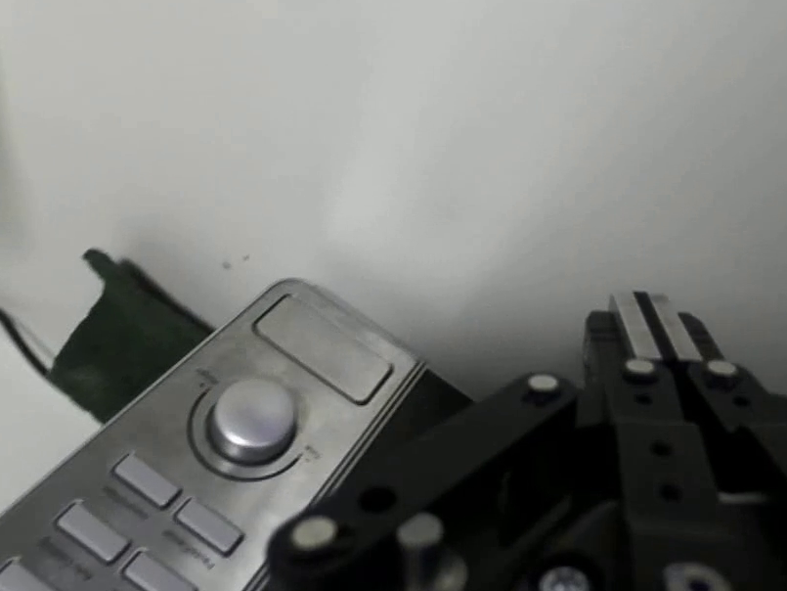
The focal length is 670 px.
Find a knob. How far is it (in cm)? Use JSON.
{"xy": [255, 407], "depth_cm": 25.3}
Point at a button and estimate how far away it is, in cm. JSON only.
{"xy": [151, 576], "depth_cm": 21.4}
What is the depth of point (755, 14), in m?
0.194
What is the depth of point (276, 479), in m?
0.250
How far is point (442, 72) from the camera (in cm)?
24.5
